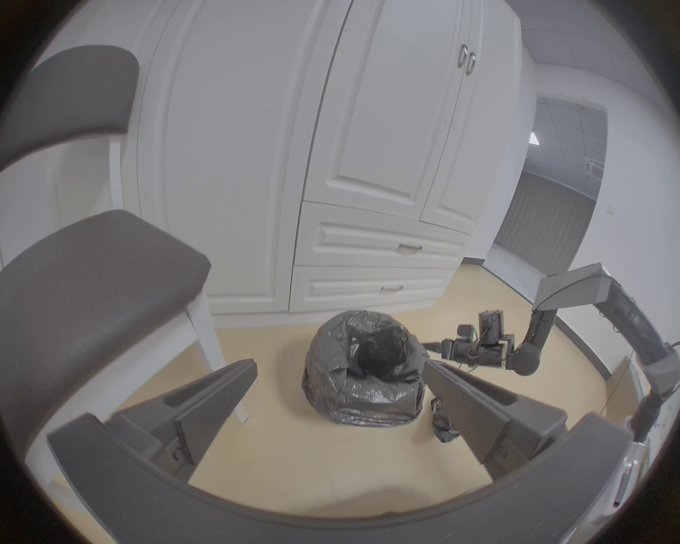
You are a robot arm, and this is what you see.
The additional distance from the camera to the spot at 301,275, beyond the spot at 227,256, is 0.115 m.
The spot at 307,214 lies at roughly 0.447 m from the camera.
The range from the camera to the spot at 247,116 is 0.278 m.
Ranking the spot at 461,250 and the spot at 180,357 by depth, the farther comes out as the spot at 461,250.
